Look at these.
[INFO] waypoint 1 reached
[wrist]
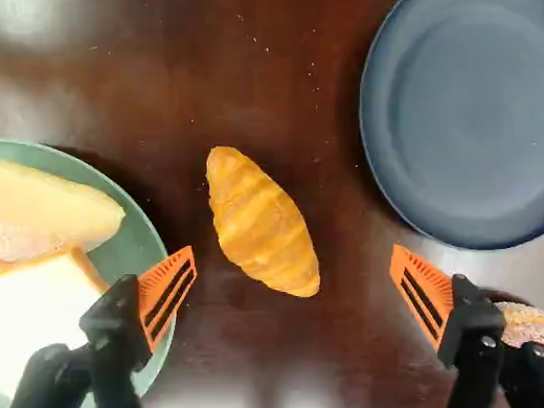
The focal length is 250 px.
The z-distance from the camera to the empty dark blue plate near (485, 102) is 8.4 inches.
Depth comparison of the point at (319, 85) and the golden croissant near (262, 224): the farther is the point at (319, 85).
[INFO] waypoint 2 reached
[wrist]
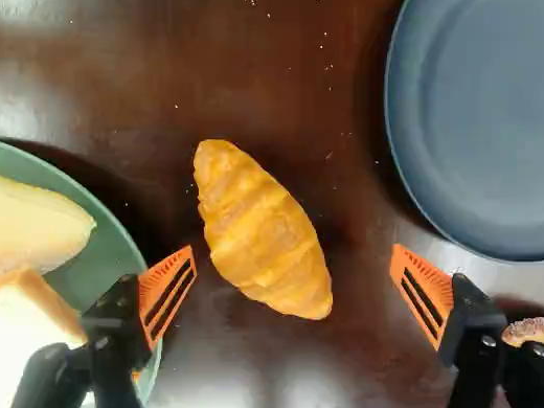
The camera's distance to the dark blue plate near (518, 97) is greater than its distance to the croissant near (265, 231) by 1.1 inches.
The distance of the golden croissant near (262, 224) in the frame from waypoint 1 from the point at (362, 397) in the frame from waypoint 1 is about 8.7 inches.
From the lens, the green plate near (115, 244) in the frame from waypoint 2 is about 6.9 inches away.
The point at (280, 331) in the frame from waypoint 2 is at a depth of 8.0 inches.
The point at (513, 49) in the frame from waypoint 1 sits 8.2 inches from the camera.
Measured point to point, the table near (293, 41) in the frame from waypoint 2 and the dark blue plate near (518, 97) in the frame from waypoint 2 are 7.0 inches apart.
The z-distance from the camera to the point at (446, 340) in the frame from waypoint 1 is 4.3 inches.
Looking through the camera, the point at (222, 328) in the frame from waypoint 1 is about 9.3 inches away.
